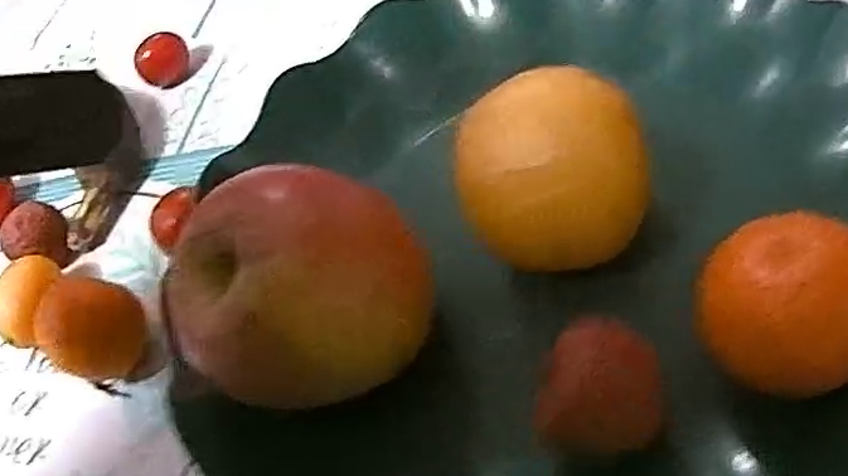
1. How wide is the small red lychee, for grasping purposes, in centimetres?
around 2.7 cm
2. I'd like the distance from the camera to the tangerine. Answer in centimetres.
around 16.1 cm
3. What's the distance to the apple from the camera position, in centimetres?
around 16.8 cm
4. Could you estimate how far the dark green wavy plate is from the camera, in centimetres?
around 22.3 cm
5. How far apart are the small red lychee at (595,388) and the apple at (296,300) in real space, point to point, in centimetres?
around 6.9 cm
